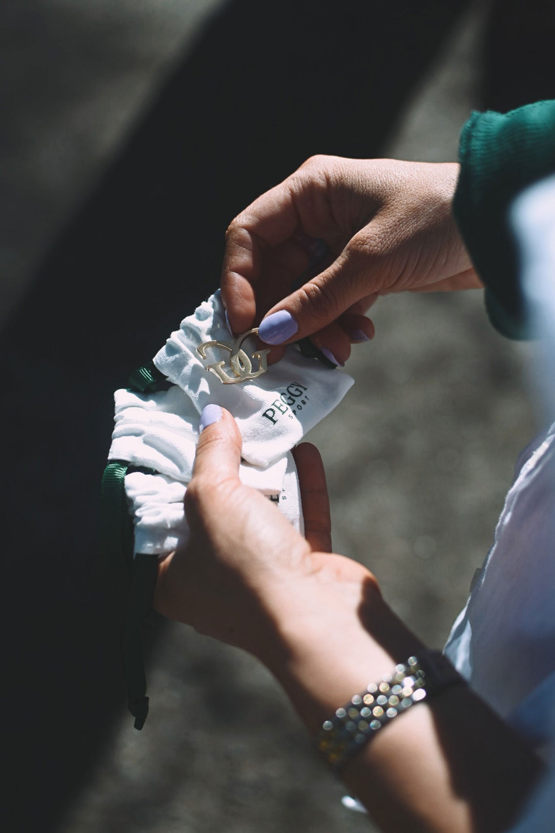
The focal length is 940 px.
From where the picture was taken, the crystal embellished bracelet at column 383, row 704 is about fourteen inches away.
